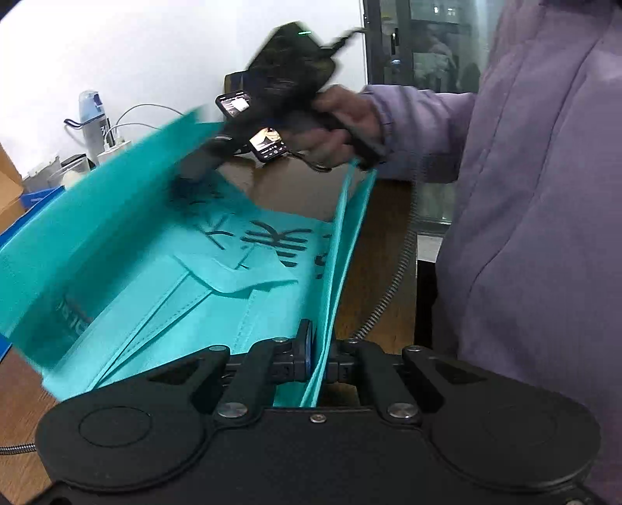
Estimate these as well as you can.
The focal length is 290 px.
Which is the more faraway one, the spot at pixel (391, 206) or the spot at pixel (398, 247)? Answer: Looks like the spot at pixel (391, 206).
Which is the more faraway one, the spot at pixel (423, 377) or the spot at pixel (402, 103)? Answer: Looks like the spot at pixel (402, 103).
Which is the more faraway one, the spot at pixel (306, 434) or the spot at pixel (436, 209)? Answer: Looks like the spot at pixel (436, 209).
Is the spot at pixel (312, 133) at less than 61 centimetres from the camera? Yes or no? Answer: Yes
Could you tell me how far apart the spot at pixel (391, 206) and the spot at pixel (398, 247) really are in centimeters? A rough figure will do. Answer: That's roughly 8 centimetres.
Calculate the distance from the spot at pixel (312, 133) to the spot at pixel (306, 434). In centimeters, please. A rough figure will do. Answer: Around 26 centimetres, point to point.
